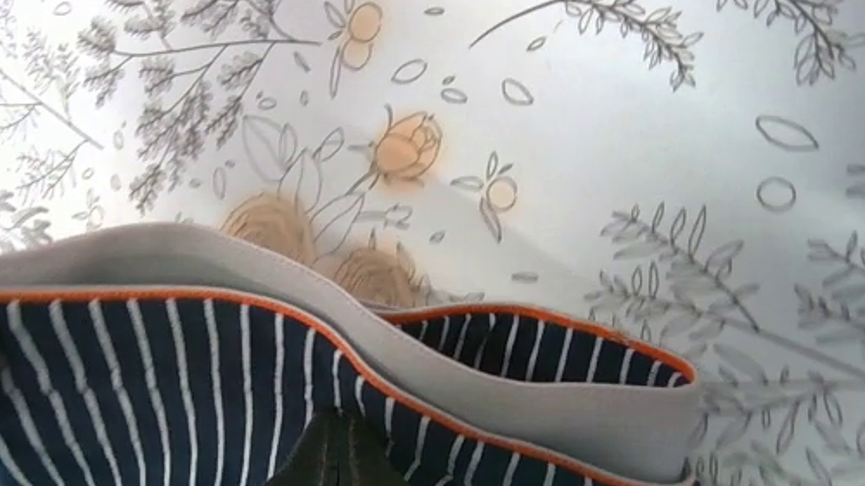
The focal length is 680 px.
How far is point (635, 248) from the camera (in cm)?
14.1
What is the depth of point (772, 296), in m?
0.127
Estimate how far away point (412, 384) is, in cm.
12.2
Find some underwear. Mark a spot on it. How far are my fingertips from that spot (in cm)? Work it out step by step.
Where the fingertips would meet: pixel (340, 429), depth ≈ 14.9 cm
Underwear: pixel (175, 351), depth ≈ 13.0 cm
Forward = object depth - fingertip depth = 13.0 - 14.9 = -1.9 cm
Right of the fingertips ≈ -3.1 cm
Down from the fingertips ≈ -1.7 cm
Distance = √(forward² + right² + down²) = √((-1.9)² + (-3.1)² + (-1.7)²) = 4.0 cm
